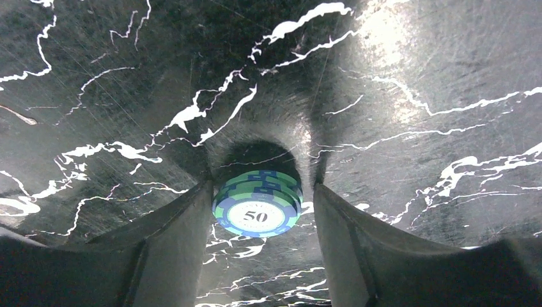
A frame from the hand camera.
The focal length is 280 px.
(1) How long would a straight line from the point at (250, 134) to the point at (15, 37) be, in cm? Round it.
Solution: ~9 centimetres
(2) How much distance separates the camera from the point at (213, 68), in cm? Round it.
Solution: ~10 centimetres
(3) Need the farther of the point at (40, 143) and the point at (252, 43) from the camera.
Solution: the point at (40, 143)
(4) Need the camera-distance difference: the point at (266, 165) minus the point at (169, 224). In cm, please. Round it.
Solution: ~5 centimetres
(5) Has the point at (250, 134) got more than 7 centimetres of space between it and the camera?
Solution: yes
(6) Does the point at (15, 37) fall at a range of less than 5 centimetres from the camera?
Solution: no
